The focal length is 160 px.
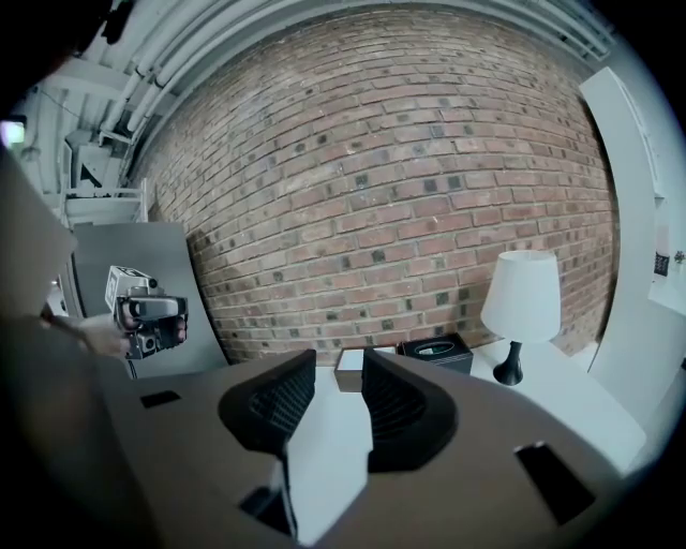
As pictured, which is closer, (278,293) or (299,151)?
(299,151)

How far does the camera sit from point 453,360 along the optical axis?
37.9cm

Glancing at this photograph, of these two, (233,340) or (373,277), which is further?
(233,340)

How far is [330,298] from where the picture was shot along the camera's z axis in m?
0.556

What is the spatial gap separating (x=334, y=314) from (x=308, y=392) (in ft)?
1.583

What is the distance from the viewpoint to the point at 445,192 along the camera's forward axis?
0.417 metres

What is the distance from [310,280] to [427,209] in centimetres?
44.4

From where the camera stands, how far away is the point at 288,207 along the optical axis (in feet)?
1.702

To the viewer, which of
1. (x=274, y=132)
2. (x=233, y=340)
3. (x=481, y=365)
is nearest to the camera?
(x=481, y=365)

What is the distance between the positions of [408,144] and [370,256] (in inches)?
14.98

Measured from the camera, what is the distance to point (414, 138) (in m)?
0.397

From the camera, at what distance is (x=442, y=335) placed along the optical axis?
19.78 inches

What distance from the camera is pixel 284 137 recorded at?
0.468 m

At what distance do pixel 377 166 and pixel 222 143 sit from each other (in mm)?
714

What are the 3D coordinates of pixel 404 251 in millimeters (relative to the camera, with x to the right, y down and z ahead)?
(186, -64, 478)

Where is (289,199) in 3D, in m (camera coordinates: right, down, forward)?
(-0.186, -0.247, 0.512)

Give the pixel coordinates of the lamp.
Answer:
(522, 295)

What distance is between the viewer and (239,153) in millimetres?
511
